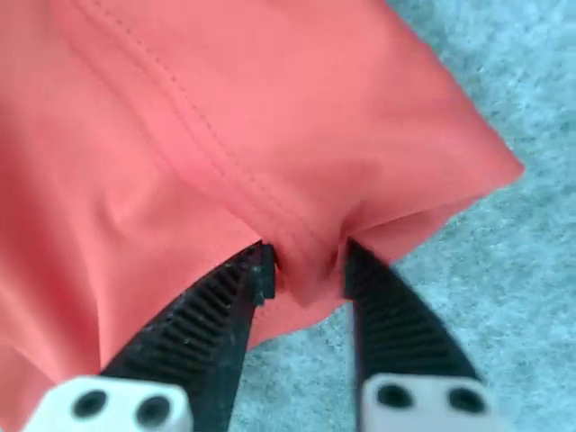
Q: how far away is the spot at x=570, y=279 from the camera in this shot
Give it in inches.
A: 5.7 inches, roughly.
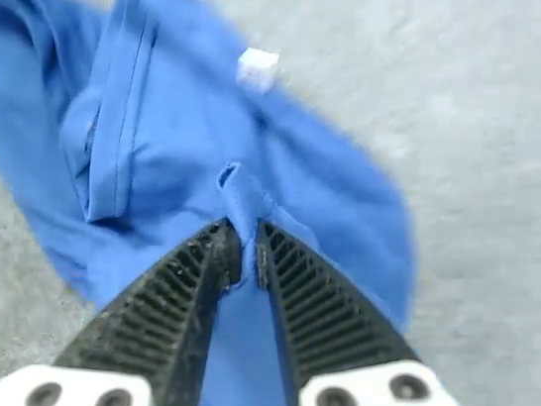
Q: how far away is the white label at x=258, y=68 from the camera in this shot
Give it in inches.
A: 8.6 inches, roughly.
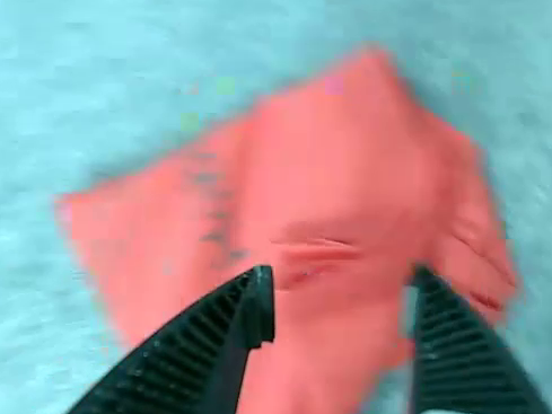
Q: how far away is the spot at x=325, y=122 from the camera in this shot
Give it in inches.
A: 8.5 inches, roughly.
